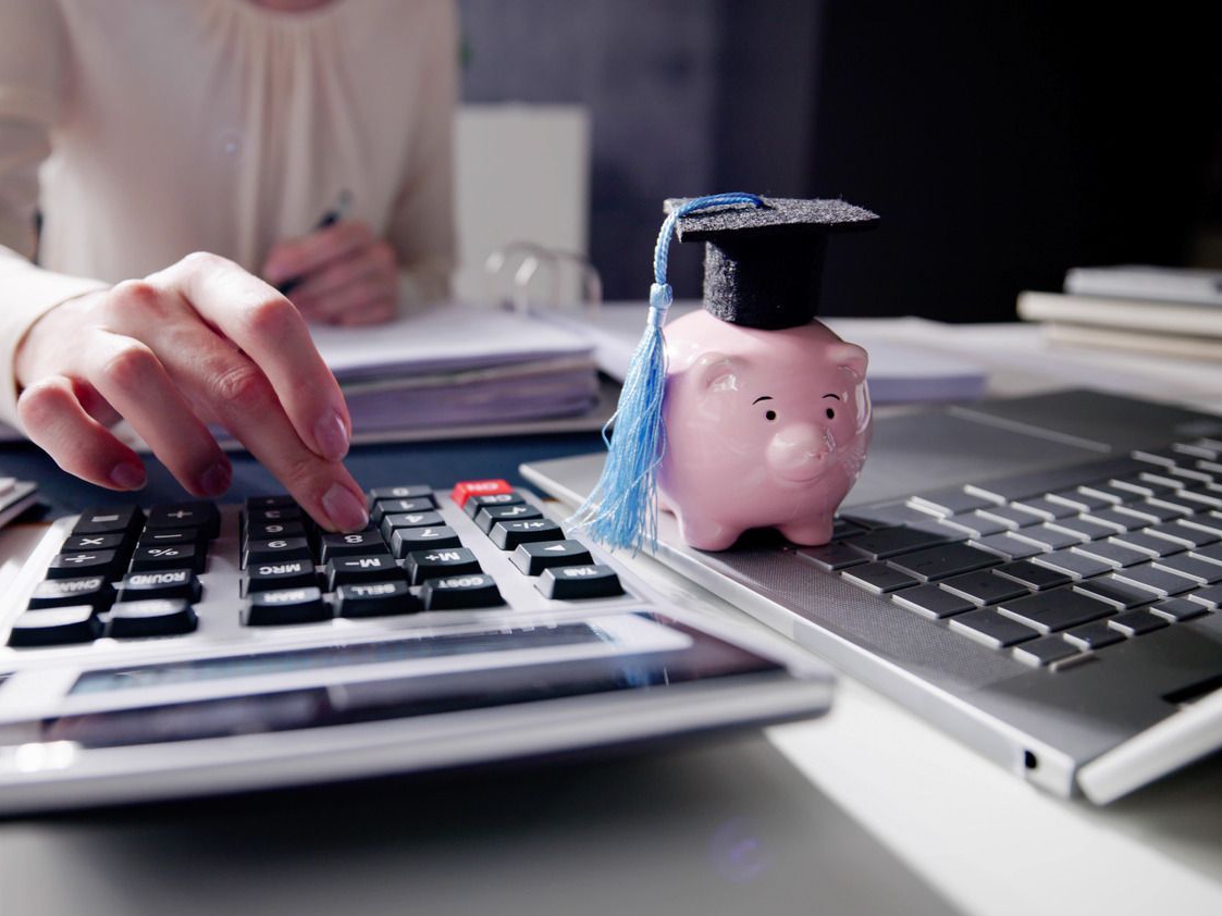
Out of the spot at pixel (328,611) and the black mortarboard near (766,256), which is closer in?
The spot at pixel (328,611).
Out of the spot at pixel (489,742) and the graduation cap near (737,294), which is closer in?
The spot at pixel (489,742).
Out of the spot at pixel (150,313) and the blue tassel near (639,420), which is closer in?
The blue tassel near (639,420).
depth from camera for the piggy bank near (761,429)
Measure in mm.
Approx. 274 millimeters.
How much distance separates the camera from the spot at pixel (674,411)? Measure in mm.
Approx. 284 millimeters.
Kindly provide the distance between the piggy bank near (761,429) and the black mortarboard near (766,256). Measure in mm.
Approx. 42 millimeters.
